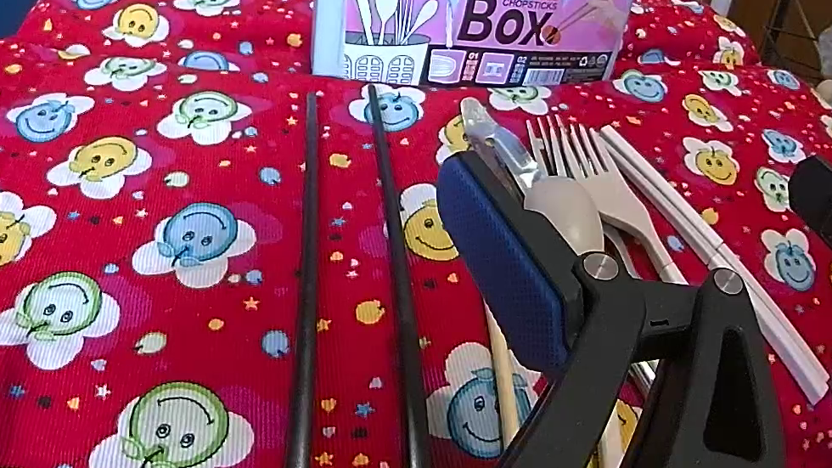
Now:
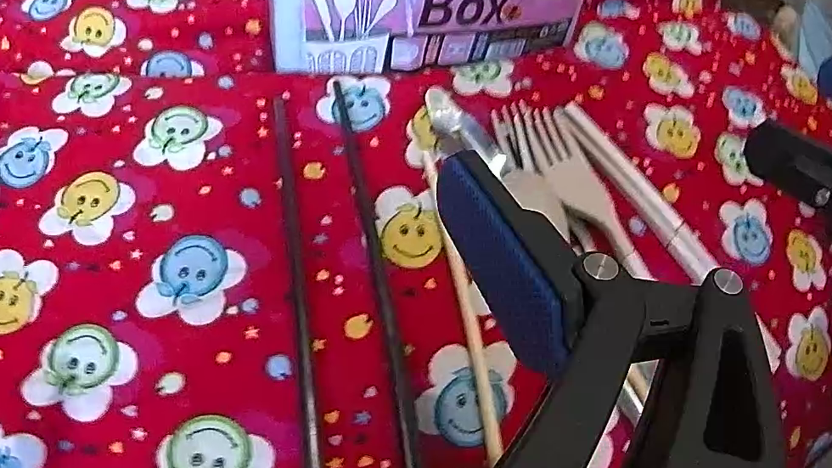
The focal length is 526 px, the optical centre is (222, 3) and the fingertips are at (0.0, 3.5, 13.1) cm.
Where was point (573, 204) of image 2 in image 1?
[610, 214]
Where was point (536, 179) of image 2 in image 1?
[571, 188]
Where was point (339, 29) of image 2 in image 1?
[378, 32]
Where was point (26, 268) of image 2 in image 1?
[24, 211]
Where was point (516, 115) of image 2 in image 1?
[552, 130]
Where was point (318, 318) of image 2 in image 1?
[326, 298]
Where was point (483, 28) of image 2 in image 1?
[522, 48]
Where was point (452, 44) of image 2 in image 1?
[490, 62]
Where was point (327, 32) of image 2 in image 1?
[366, 35]
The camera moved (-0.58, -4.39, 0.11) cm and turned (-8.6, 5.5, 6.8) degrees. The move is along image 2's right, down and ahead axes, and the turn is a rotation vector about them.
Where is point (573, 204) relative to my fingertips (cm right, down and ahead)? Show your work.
Match in image 1: (610, 214)
Lens distortion: too large to triangulate
Estimated depth: about 16.9 cm
Right of the camera: about 14.4 cm
Down from the camera: about 8.2 cm
Offset = (right, down, depth) - fingertips = (14.4, 8.2, 16.9) - (0.0, 3.5, 13.1) = (14.4, 4.7, 3.8) cm
Between the fingers? no
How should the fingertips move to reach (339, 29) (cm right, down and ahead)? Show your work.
Match in image 1: (378, 32)
Lens distortion: small
Without the rotation = (378, 32) rotated by (8.6, -5.5, -6.8) degrees = (323, -62)
Disparity in y = -62 - 29 = -91 px
Pixels from centre = -62 - 3 = -65 px
Depth = (focal length * move down - pixels from centre * move ahead) / disparity = (526 * (-4.39) - (-65) * 0.11) / (-91) = (-2309.14 - (-7.15)) / (-91) = -2301.99 / (-91) = 25.3 cm
Right of the camera = (x - centre x) * depth / focal length = (339 - 222) * 25.3 / 526 = 5.6 cm
Down from the camera = (y - centre y) * depth / focal length = (29 - 3) * 25.3 / 526 = 1.3 cm
Offset = (right, down, depth) - fingertips = (5.6, 1.3, 25.3) - (0.0, 3.5, 13.1) = (5.6, -2.2, 12.2) cm
Between the fingers? no
